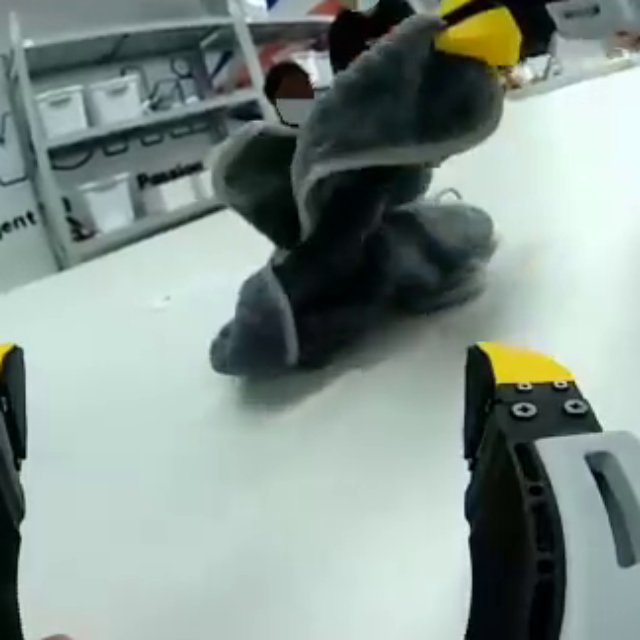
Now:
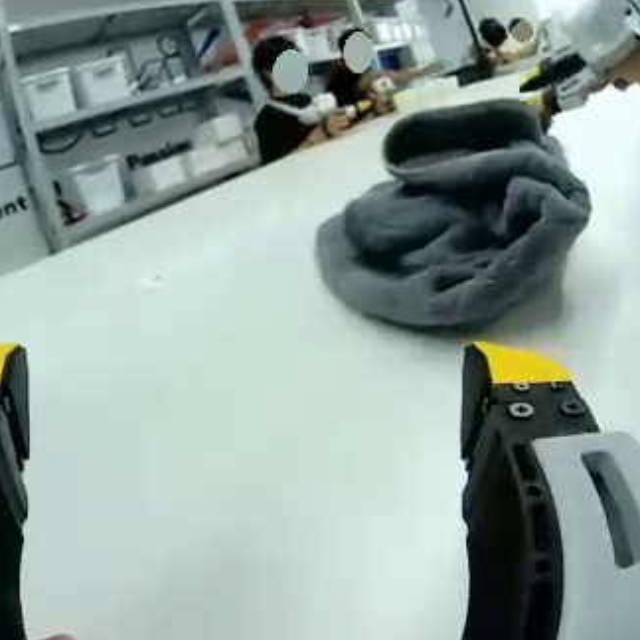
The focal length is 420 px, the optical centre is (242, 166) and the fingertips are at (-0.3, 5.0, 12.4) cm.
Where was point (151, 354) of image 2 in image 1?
[159, 372]
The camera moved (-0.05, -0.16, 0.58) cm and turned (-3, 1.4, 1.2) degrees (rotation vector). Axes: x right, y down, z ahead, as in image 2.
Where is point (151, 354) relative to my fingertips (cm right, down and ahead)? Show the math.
Match in image 1: (159, 372)
Lens distortion: too large to triangulate
Depth by eye ≈ 28.8 cm
Right of the camera ≈ -6.9 cm
Down from the camera ≈ 14.1 cm
Offset = (right, down, depth) - fingertips = (-6.9, 14.1, 28.8) - (-0.3, 5.0, 12.4) = (-6.6, 9.1, 16.4) cm
If I closed now, would that point be between the fingertips? no
